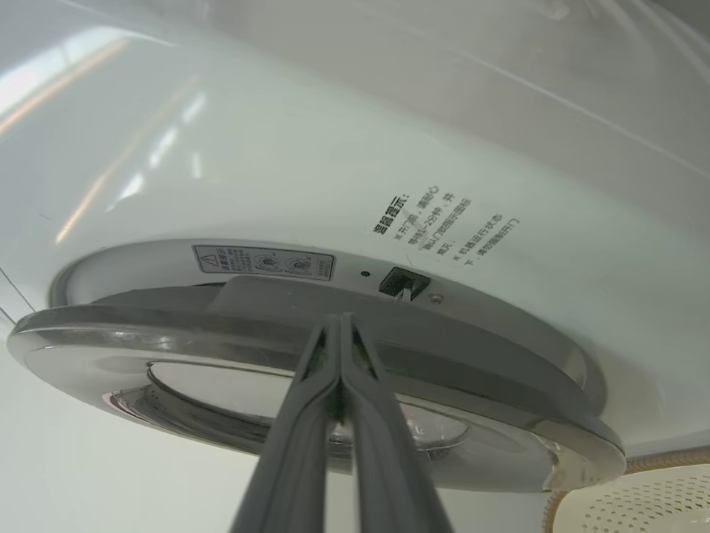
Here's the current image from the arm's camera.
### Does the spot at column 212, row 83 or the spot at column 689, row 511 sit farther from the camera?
The spot at column 689, row 511

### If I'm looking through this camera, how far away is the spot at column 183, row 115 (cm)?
11.1cm

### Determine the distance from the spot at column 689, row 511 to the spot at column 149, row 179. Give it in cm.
57.2cm

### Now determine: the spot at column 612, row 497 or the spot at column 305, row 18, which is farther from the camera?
The spot at column 612, row 497

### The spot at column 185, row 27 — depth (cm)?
9.2cm

